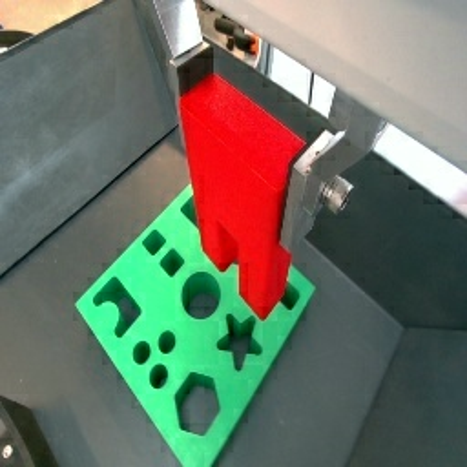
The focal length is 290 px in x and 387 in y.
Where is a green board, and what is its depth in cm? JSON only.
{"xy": [177, 329], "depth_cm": 36.1}
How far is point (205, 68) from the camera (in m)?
0.142
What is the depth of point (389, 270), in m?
0.400
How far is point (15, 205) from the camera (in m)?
0.449
